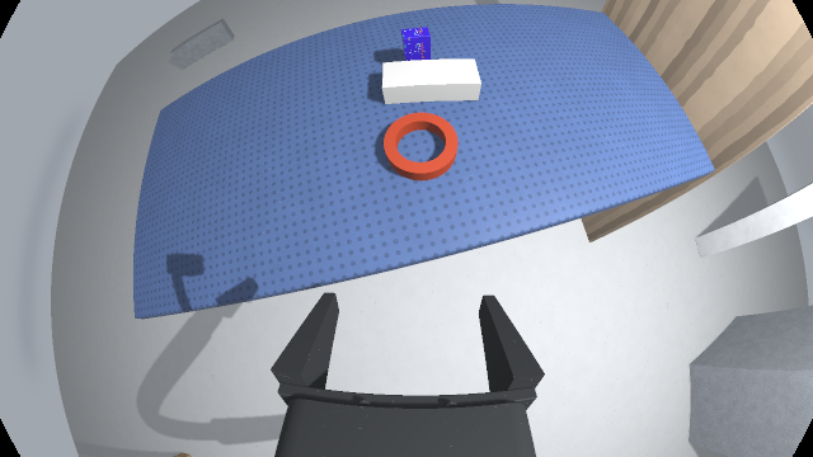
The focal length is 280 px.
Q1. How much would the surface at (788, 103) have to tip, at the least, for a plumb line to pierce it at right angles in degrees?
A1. 90°

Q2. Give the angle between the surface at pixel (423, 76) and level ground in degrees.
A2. 0°

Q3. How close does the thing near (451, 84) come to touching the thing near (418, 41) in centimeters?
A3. 1.6 centimetres

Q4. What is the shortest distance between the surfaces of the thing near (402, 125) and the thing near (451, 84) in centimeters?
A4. 4.4 centimetres

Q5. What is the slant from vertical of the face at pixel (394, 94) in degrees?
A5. 0°

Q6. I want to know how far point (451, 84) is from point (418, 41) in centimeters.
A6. 10.3 centimetres

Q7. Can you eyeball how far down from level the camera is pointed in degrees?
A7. 73°

